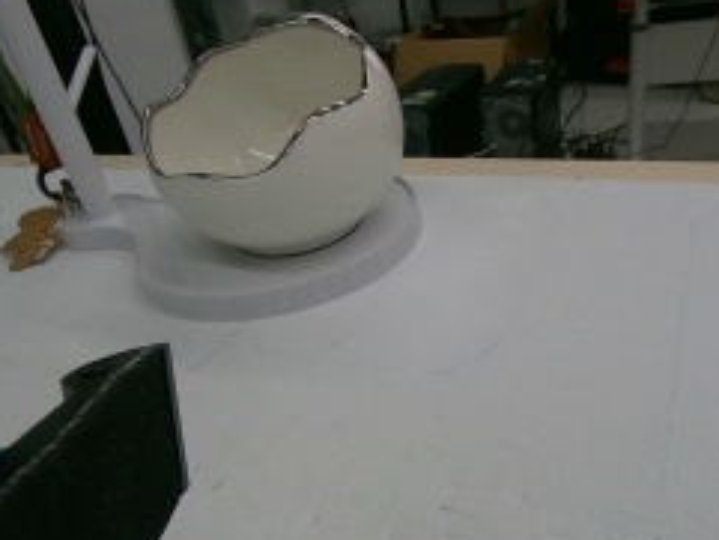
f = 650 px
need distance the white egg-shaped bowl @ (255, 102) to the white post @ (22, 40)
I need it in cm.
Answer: ~13.7 cm
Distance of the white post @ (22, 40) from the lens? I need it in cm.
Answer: ~37.0 cm
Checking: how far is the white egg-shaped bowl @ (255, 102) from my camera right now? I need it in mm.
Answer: ~377 mm
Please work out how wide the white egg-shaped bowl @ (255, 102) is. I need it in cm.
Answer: ~12.2 cm
